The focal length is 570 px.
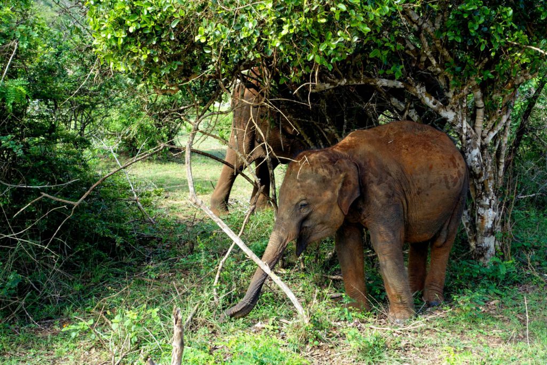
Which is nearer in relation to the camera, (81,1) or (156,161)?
(81,1)

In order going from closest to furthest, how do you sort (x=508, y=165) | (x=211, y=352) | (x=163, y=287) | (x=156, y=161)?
(x=211, y=352) → (x=163, y=287) → (x=508, y=165) → (x=156, y=161)

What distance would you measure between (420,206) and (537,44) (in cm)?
209

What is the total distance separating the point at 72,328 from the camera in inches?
188

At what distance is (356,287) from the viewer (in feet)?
19.2

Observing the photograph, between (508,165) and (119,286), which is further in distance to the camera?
(508,165)

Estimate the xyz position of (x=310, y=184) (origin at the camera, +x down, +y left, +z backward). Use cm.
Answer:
(2, -35, -540)

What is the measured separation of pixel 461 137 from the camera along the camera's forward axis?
21.1ft

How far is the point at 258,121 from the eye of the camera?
27.5 ft

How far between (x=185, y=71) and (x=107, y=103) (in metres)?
3.88

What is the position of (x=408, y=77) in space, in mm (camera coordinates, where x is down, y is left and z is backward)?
(-1166, -1502, -6305)

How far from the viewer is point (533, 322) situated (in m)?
5.34

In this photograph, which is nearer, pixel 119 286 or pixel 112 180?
pixel 119 286

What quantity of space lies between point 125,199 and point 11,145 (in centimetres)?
207

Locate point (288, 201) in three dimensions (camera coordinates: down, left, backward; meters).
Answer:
(0.18, -0.15, -5.43)

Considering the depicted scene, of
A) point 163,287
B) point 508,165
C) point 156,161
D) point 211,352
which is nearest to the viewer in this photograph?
point 211,352

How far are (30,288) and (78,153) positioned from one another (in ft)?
6.84

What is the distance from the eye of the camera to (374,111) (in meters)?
6.98

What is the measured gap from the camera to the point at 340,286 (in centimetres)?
650

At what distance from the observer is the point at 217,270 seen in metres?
6.32

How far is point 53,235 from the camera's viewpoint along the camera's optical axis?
6.06 m

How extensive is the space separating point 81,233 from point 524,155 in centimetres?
658

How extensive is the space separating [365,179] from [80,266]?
3450 millimetres
